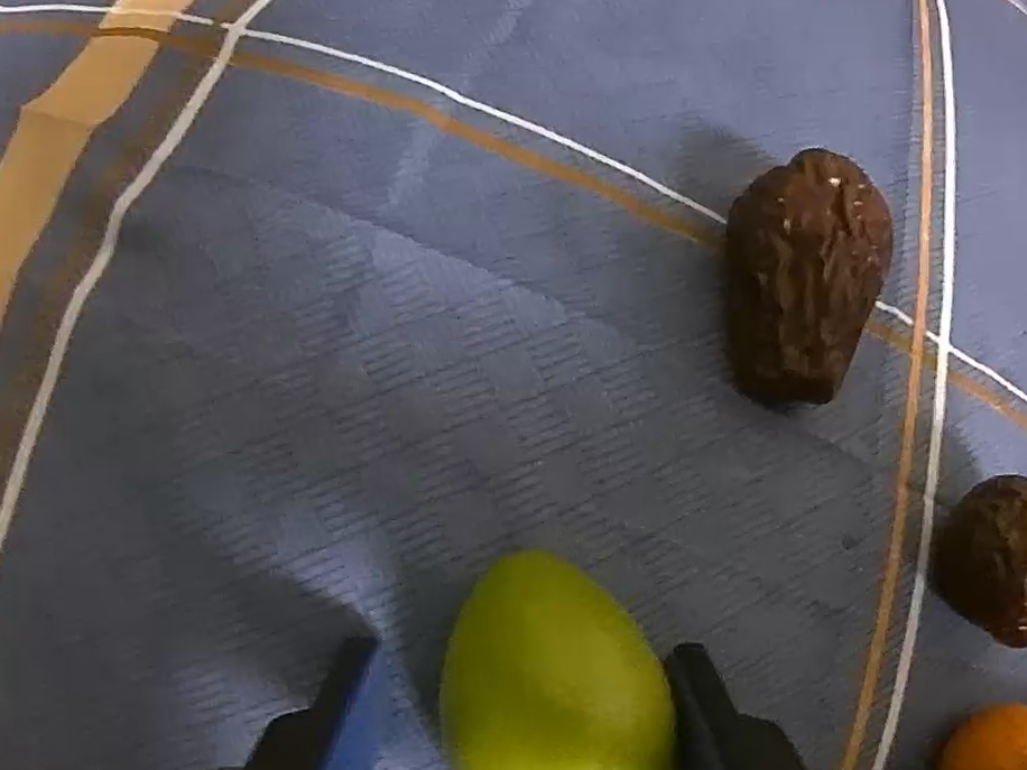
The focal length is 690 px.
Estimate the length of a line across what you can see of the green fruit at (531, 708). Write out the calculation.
True size ≈ 3.7 cm
Edge pixels: (441, 708), (672, 708)
Size in the image = 672 − 441 = 231 px
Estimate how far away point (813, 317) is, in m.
0.13
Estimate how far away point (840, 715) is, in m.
0.13
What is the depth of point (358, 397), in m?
0.13
